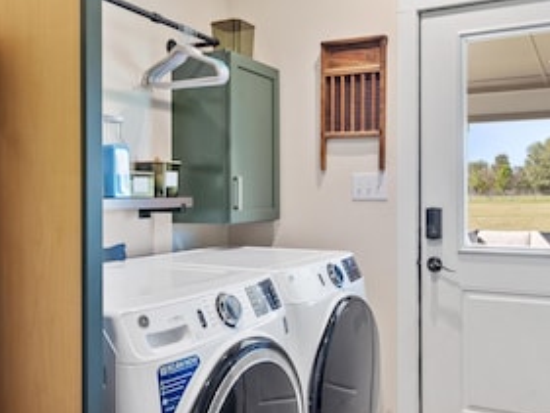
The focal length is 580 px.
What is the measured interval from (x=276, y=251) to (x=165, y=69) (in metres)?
0.84

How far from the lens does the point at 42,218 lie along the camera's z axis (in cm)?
104

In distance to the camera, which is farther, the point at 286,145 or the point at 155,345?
the point at 286,145

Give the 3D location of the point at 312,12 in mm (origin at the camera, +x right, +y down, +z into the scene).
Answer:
(171, -892, 2753)

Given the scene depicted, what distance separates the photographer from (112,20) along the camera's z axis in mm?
2239

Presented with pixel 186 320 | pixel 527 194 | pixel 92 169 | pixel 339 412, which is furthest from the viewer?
pixel 527 194

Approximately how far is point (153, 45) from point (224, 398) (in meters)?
1.67

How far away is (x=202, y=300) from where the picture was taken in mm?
1332

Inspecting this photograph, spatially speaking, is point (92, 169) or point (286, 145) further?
point (286, 145)

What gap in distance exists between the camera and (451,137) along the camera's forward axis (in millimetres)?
2461

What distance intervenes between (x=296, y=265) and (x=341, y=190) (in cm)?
85

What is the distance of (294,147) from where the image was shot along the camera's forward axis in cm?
277

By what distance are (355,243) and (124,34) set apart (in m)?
1.31

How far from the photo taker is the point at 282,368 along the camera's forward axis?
4.89ft

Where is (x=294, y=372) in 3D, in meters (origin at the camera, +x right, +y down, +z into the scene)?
(0.05, 0.46, 1.55)

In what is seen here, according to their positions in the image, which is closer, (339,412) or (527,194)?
(339,412)

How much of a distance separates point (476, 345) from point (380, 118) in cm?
105

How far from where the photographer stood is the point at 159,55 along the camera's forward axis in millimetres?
2497

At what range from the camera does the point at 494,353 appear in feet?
7.72

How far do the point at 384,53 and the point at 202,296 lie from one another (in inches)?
65.5

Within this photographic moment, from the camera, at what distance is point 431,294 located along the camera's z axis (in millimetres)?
2478

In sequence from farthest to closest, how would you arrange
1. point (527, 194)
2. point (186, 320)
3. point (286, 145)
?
1. point (286, 145)
2. point (527, 194)
3. point (186, 320)

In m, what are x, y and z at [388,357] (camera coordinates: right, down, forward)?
(0.50, 0.67, 2.53)
